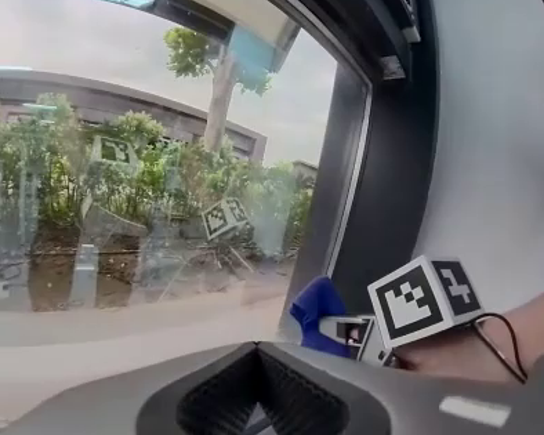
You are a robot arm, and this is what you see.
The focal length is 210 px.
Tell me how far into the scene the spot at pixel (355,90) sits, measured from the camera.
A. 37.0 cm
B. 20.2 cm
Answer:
A.
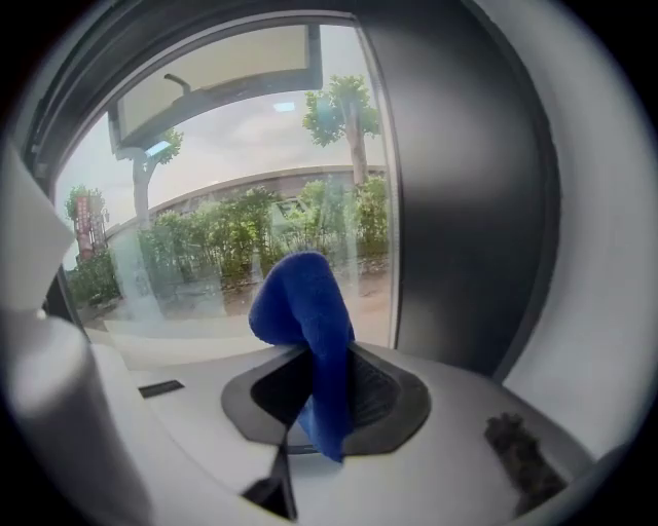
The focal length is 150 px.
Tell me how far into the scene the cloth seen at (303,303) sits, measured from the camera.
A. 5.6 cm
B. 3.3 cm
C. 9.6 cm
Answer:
C.
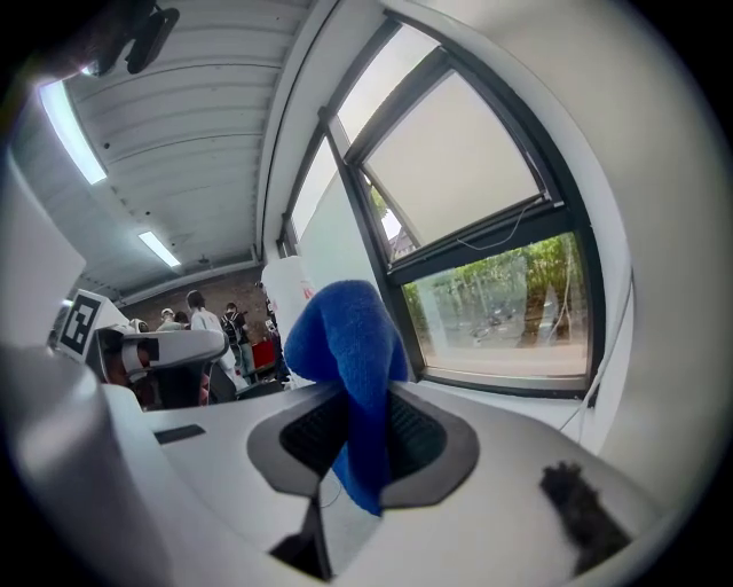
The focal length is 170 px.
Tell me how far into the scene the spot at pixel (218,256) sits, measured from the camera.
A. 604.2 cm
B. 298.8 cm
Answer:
B.
